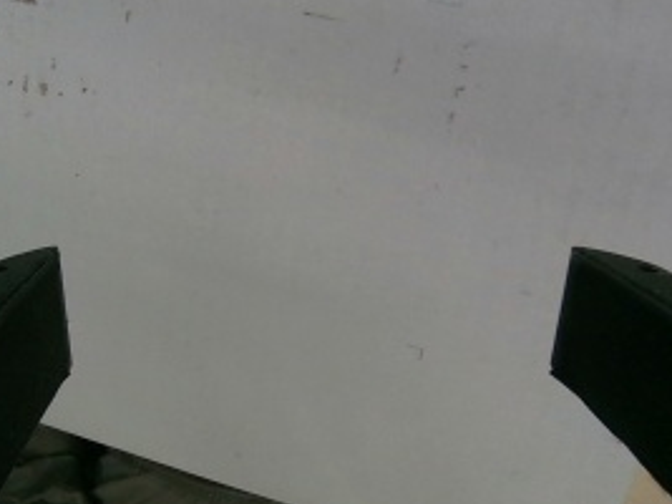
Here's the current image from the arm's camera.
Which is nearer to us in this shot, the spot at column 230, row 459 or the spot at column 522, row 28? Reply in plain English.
The nearer one is the spot at column 522, row 28.
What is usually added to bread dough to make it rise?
yeast
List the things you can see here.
two black gripper fingers, pale marked surface, dark crumpled material
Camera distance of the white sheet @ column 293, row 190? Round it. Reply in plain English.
That's 25 centimetres.
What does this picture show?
It shows a pale, scuffed flat surface seen between two dark gripper fingers, with something dark and crumpled at the lower left.
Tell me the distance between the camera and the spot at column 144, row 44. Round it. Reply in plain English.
Maybe 24 centimetres.
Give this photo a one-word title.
Scuffed
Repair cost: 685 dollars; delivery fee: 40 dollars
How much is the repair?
The repair costs 685 dollars.
